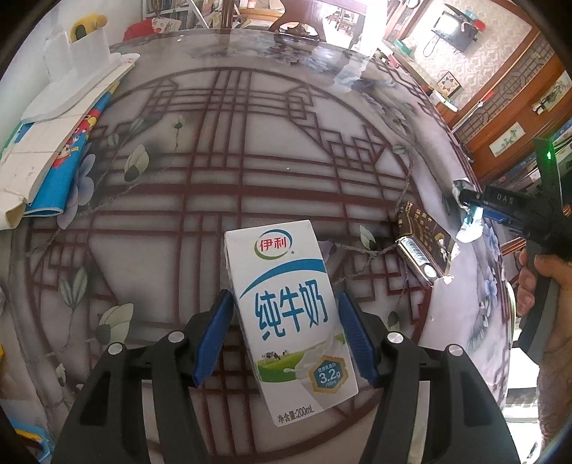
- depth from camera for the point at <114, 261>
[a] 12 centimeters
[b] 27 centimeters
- a
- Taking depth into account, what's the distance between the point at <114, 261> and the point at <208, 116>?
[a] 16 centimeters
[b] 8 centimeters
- a
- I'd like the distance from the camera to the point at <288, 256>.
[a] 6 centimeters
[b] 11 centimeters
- b
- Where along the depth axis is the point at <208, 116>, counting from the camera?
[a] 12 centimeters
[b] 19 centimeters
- b
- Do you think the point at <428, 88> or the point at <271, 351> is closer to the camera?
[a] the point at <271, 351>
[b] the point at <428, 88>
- a
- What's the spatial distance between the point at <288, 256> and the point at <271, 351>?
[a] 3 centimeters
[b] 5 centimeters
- b
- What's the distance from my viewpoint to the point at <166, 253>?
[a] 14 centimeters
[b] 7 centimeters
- a
